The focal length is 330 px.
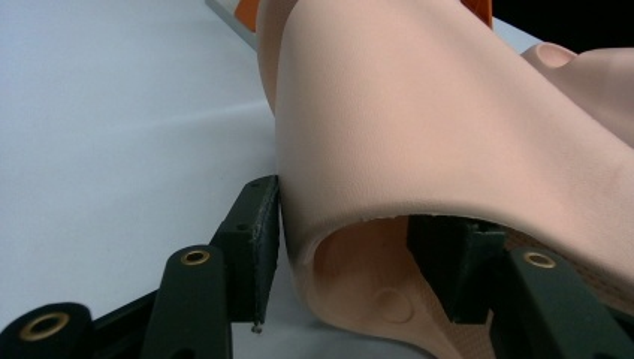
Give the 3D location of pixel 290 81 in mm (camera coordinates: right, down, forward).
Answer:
(-8, -30, 98)

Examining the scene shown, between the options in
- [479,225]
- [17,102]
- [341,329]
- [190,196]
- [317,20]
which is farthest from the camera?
[17,102]

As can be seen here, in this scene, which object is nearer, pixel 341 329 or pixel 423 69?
pixel 423 69

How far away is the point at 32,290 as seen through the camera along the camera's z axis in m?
0.12

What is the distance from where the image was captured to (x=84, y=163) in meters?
0.17

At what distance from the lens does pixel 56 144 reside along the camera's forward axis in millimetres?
171

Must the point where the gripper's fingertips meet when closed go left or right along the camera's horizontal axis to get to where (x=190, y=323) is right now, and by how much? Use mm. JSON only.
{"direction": "left", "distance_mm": 29}

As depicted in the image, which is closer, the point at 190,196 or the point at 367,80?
the point at 367,80

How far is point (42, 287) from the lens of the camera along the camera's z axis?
4.79 inches

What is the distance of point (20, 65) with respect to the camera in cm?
21.1

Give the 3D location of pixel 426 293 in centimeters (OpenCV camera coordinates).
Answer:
(4.0, 4.1, 11.8)

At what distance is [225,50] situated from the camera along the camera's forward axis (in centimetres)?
28.1

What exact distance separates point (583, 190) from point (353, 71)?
0.06 m

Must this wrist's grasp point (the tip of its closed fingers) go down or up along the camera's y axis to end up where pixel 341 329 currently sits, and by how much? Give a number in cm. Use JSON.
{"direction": "down", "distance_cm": 5.3}

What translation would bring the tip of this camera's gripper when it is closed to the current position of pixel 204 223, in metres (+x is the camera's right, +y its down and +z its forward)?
(-0.064, 0.014, 0.042)

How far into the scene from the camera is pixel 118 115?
19.6cm

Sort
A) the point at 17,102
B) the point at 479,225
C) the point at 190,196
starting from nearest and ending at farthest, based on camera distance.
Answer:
1. the point at 479,225
2. the point at 190,196
3. the point at 17,102

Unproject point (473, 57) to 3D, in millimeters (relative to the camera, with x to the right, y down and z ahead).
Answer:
(43, -34, 90)

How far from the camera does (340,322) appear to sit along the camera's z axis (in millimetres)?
106

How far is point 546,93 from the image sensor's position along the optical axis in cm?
8.6

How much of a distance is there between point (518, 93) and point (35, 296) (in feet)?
0.57

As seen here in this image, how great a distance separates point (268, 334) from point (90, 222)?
9.4 centimetres

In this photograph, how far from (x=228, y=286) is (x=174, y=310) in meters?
0.01

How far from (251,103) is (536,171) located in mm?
193

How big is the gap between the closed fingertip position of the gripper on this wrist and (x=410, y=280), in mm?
41
